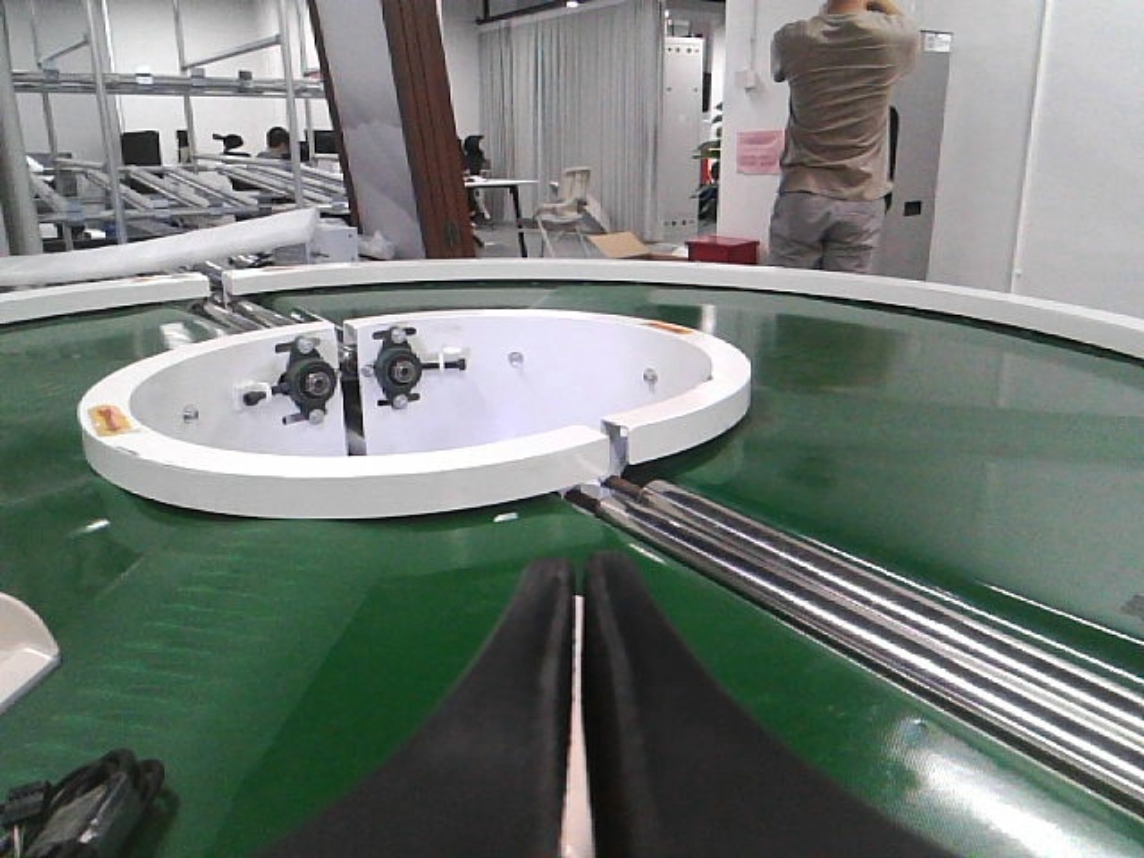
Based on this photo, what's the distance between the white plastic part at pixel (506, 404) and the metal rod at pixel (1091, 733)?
Approximately 852 mm
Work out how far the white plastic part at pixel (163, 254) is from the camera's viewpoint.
Approximately 1879 mm
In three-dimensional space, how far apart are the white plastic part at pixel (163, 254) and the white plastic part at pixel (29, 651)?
Approximately 1589 mm
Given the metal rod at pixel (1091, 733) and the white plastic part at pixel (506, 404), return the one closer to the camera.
The metal rod
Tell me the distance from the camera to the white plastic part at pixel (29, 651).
Approximately 464 mm
